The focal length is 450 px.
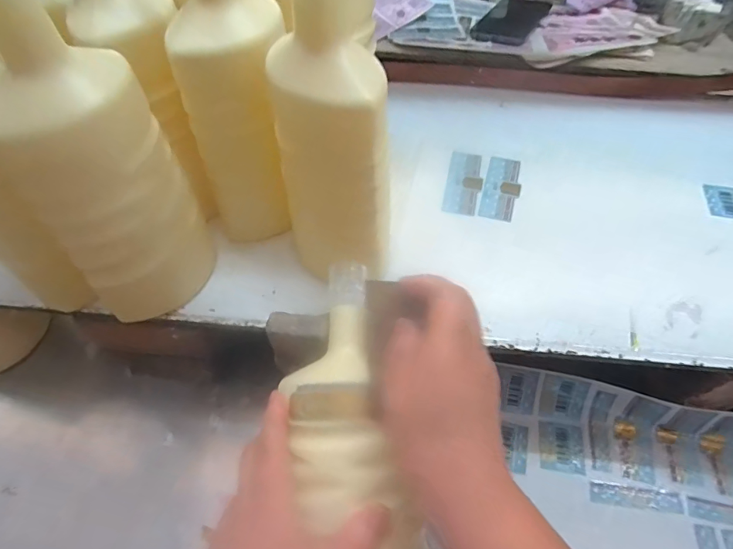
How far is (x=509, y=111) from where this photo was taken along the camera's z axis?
1.812 ft

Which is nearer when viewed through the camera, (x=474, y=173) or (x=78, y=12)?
(x=78, y=12)

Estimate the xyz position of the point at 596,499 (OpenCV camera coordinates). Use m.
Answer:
(0.212, 0.208, 0.396)

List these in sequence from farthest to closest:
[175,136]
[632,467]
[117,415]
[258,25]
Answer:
[117,415], [632,467], [175,136], [258,25]

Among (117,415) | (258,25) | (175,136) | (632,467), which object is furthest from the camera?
(117,415)

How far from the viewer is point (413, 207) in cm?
45.4

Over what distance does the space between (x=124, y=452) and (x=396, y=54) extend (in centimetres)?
54.9

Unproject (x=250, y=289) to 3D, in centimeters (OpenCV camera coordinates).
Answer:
(-9.8, 1.4, 39.8)

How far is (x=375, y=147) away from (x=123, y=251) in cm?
19.2

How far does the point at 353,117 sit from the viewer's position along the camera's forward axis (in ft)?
0.904

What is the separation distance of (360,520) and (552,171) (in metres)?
0.395

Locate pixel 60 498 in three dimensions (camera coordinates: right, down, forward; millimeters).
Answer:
(-275, 203, 414)

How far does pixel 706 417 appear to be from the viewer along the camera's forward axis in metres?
0.406

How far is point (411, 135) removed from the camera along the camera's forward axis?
0.514 meters

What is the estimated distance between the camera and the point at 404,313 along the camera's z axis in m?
0.286

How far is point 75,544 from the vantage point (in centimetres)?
38.7

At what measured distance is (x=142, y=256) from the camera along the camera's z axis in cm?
34.2

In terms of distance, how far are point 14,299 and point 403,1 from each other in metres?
0.598

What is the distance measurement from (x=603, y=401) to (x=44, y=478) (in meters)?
0.536

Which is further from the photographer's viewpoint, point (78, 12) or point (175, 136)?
point (175, 136)

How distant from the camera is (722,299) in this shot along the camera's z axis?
37.3 centimetres

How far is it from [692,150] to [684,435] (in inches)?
12.22

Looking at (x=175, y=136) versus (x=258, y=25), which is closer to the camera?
(x=258, y=25)
